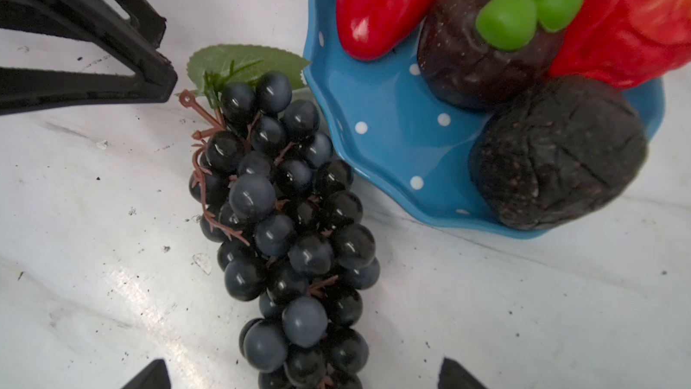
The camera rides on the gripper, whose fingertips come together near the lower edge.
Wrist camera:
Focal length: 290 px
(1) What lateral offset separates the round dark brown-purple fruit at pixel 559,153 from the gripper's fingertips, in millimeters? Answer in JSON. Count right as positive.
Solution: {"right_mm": 97}
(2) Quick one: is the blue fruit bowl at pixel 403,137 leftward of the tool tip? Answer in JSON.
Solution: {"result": false}
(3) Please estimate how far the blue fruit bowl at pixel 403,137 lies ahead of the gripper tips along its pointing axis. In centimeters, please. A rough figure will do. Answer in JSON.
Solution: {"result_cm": 11}
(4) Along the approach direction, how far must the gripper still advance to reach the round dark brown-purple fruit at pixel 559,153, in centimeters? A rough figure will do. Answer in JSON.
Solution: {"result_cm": 5}
